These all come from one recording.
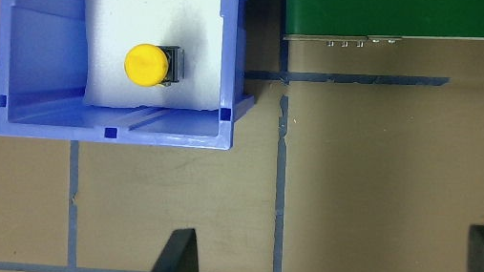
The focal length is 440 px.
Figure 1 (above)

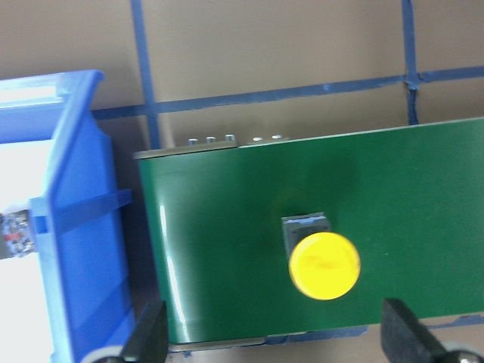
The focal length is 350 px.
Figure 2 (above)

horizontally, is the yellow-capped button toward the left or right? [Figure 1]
Left
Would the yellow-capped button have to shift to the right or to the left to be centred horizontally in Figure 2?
Left
